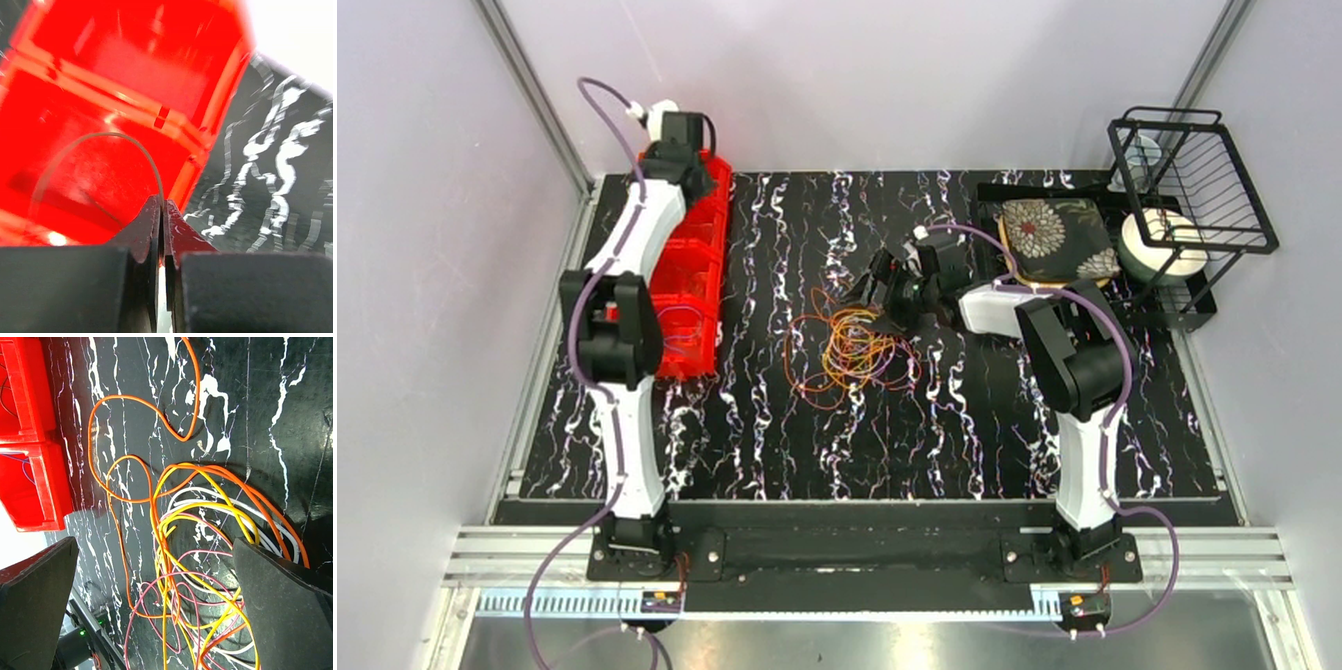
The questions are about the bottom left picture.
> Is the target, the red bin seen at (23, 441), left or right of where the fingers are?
left
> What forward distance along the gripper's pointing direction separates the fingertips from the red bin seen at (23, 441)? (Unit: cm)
18.4
